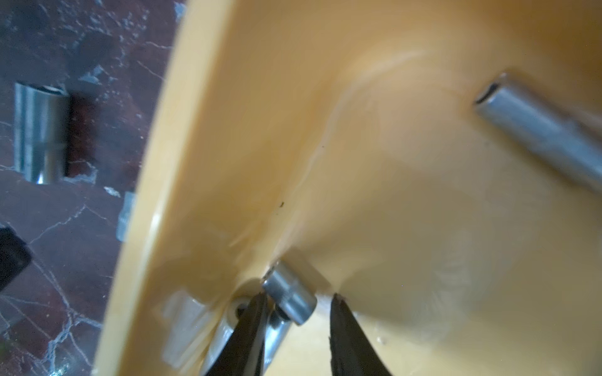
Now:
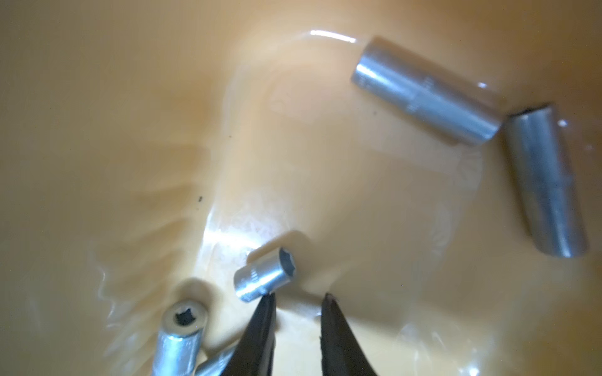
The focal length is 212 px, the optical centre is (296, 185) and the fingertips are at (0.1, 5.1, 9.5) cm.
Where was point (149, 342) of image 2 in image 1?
[213, 330]
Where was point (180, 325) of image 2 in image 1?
[238, 317]
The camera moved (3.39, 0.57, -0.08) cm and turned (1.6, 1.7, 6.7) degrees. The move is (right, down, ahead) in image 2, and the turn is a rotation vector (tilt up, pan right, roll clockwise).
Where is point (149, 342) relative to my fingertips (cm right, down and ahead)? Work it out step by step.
Same point in image 1: (213, 330)
Lens distortion: small
Without the rotation = (213, 330) rotated by (-1.6, -1.7, -6.7) degrees = (222, 350)
Parallax in x = 222 - 149 = 73 px
Pixels from centre = 222 - 296 = -74 px
Depth = (focal length × move right - pixels from centre × move ahead) / parallax = (212 × 3.39 - (-74) × (-0.08)) / 73 = (718.68 - 5.92) / 73 = 712.76 / 73 = 9.8 cm
Right of the camera ≈ -6.8 cm
Down from the camera ≈ 6.8 cm
Offset = (right, down, depth) - fingertips = (-6.8, 6.8, 9.8) - (0.1, 5.1, 9.5) = (-6.9, 1.7, 0.3) cm
Between the fingers? no
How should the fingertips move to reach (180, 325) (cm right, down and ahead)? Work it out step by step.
Same point in image 1: (238, 317)
Lens distortion: small
Without the rotation = (238, 317) rotated by (-1.6, -1.7, -6.7) degrees = (247, 333)
Parallax in x = 247 - 180 = 67 px
Pixels from centre = 247 - 296 = -49 px
Depth = (focal length × move right - pixels from centre × move ahead) / parallax = (212 × 3.39 - (-49) × (-0.08)) / 67 = (718.68 - 3.92) / 67 = 714.76 / 67 = 10.7 cm
Right of the camera ≈ -5.8 cm
Down from the camera ≈ 6.6 cm
Offset = (right, down, depth) - fingertips = (-5.8, 6.6, 10.7) - (0.1, 5.1, 9.5) = (-5.9, 1.5, 1.2) cm
Between the fingers? no
